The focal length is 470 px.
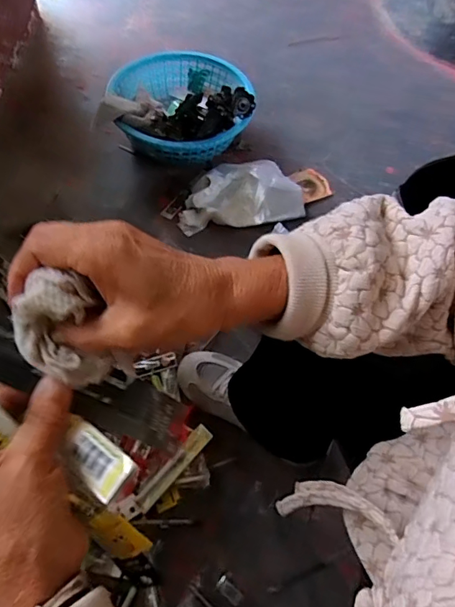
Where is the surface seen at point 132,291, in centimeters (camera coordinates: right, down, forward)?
(-5.1, -0.7, 24.4)

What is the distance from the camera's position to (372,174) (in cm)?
107.5

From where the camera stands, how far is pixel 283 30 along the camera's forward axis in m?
1.351

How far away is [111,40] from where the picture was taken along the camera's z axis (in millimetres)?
1256

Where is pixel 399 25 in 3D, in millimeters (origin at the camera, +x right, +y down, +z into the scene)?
(518, -841, 1375)

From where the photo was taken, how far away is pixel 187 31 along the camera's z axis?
4.266ft

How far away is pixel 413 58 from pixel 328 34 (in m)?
0.255

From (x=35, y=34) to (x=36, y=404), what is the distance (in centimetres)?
132.4

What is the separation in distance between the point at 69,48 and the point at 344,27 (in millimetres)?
830

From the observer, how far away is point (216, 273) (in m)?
0.263

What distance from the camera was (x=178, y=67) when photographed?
1088mm

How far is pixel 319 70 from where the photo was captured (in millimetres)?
1262

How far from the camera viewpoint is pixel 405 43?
4.508 feet

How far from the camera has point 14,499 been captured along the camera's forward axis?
0.230 meters

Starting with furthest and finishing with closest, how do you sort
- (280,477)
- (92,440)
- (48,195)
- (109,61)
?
(109,61)
(48,195)
(280,477)
(92,440)

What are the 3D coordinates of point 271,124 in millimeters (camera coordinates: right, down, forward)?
(105, -437, 1111)

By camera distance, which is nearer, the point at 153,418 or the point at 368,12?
the point at 153,418

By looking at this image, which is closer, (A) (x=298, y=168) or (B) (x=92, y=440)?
(B) (x=92, y=440)

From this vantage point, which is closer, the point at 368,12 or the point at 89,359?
the point at 89,359

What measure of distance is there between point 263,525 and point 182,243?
527 mm

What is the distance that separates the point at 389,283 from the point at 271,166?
2.521ft

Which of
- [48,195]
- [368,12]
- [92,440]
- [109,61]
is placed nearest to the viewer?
[92,440]

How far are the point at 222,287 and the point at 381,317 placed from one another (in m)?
0.100
